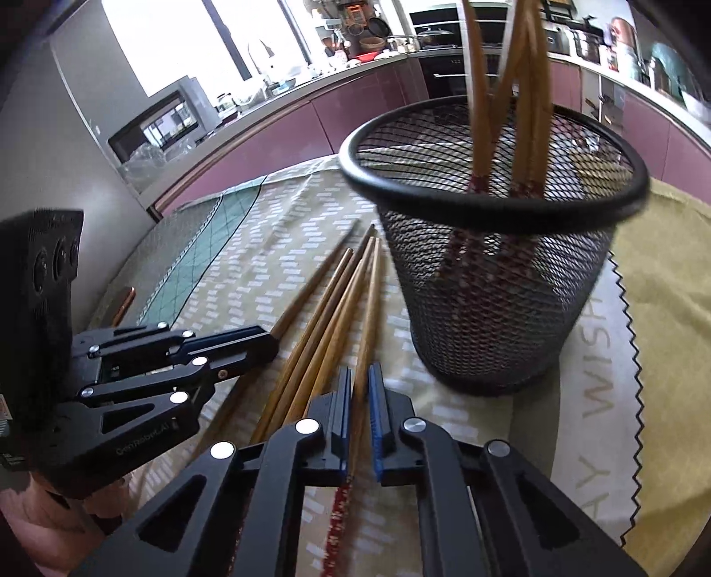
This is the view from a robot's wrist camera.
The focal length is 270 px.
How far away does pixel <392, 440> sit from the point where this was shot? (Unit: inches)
about 3.0 inches
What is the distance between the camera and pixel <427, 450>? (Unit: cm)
about 6.6 centimetres
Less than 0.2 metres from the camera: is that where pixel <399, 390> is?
yes
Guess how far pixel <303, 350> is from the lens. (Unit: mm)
about 146 millimetres
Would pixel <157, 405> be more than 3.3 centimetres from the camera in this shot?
yes
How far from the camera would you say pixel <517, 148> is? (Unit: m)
about 0.069 metres
